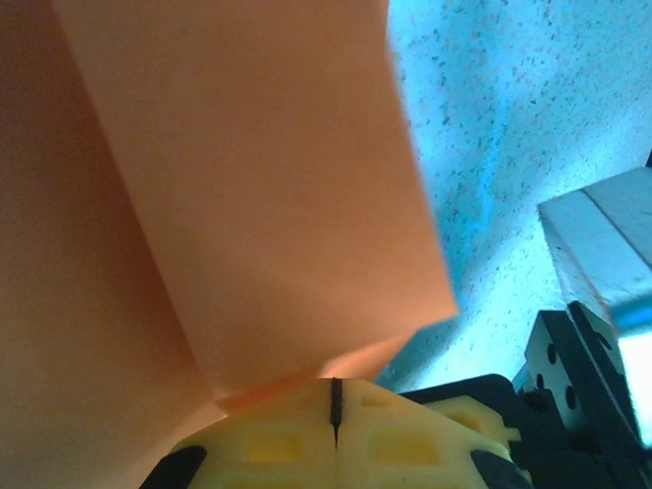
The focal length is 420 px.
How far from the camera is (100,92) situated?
53mm

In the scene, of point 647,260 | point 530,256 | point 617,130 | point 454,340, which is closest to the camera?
point 647,260

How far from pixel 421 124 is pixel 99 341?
0.09m

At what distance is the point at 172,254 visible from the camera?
67 mm

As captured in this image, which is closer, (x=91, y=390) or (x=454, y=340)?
(x=91, y=390)

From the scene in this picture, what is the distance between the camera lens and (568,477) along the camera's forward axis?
98 mm

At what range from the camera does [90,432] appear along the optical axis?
2.73 inches

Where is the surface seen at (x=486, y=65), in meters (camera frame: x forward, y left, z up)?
(0.124, -0.048, 0.054)

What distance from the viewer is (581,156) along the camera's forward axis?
0.794 feet

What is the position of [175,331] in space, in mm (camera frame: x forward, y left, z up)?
(76, 27, -16)

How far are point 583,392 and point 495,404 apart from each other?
0.02 metres

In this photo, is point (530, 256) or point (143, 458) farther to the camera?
point (530, 256)

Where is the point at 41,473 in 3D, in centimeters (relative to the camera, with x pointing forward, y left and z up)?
(6.6, 4.5, -3.6)

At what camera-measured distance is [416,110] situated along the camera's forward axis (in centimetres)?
10.6

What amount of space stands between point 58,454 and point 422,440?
5.9cm

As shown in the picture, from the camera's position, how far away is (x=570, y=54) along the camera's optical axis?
6.75 inches

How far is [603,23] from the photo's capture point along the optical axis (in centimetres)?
18.9

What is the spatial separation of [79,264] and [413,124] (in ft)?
0.27

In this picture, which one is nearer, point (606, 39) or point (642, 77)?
point (606, 39)

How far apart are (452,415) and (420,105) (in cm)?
8.6

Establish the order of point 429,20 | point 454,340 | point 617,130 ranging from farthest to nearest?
point 617,130
point 454,340
point 429,20

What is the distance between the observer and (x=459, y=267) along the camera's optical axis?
16.2 cm

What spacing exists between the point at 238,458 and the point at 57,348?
31 millimetres
